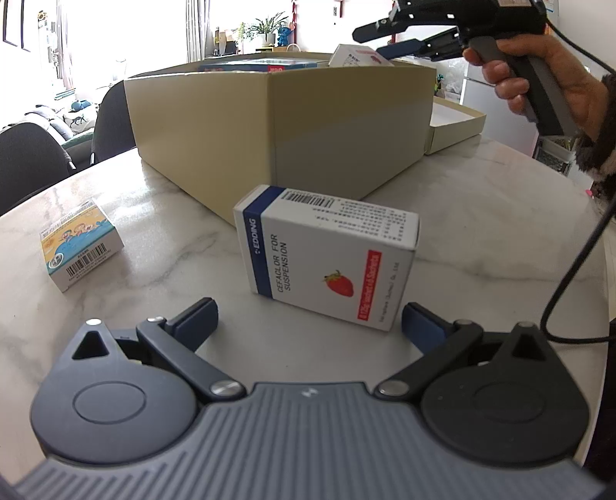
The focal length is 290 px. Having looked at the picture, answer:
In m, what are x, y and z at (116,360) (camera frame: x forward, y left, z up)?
(0.063, 0.056, -0.035)

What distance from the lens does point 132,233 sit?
20.9 cm

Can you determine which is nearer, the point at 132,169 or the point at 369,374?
the point at 369,374

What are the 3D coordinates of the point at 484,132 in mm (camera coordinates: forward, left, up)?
(1374, -1015, 627)

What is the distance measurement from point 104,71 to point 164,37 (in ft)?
3.46

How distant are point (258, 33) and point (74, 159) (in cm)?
302.6

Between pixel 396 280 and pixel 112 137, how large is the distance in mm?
989

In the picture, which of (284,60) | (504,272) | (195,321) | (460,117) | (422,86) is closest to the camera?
(195,321)

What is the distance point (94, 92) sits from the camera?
2862mm

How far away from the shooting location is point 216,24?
3.57m

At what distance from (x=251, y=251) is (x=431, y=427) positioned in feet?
0.38

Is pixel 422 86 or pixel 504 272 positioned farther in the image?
pixel 422 86

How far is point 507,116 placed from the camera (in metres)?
1.22

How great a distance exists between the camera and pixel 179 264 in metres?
0.18

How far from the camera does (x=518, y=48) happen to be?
0.515ft

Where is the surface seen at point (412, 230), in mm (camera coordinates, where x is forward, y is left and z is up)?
(116, -43, 4)

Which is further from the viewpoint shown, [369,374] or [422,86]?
[422,86]

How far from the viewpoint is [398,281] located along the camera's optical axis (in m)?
0.12

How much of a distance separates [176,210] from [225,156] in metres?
0.09

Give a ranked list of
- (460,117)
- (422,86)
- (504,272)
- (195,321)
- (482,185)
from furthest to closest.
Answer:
(460,117)
(482,185)
(422,86)
(504,272)
(195,321)

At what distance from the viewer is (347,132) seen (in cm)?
18.0

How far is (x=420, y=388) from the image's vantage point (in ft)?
0.20

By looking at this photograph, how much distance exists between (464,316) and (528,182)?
296mm
